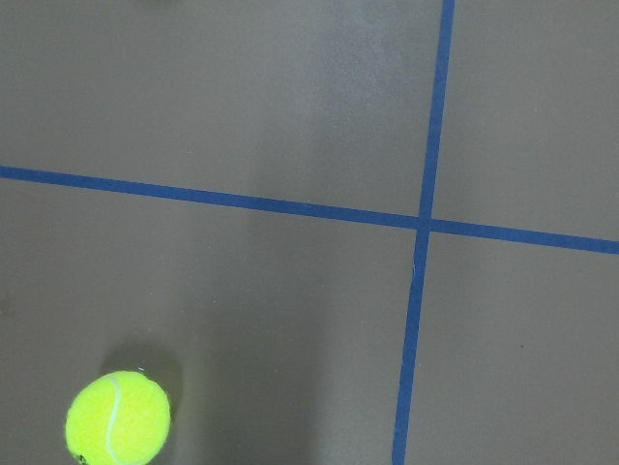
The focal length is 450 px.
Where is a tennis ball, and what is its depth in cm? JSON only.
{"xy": [117, 425], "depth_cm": 29.4}
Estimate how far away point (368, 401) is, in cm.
34.4
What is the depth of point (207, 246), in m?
0.364
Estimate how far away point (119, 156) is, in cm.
37.6
